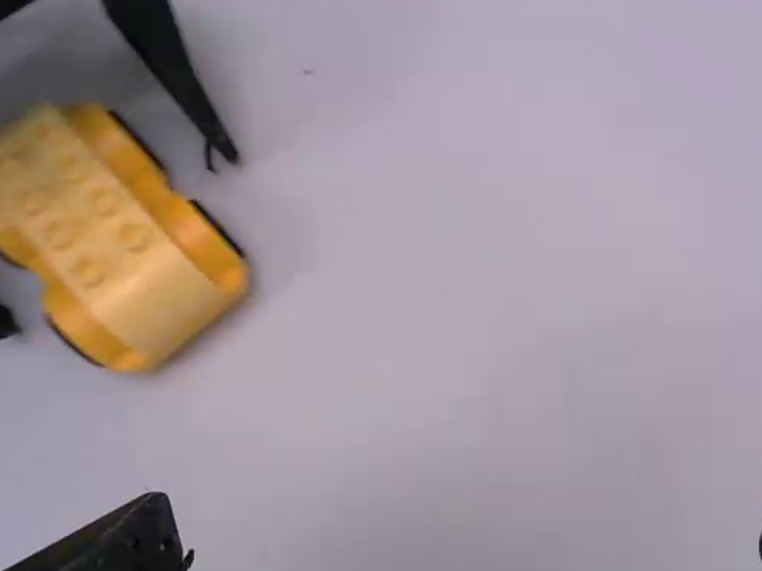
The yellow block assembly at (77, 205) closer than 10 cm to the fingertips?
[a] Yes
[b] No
[b] No
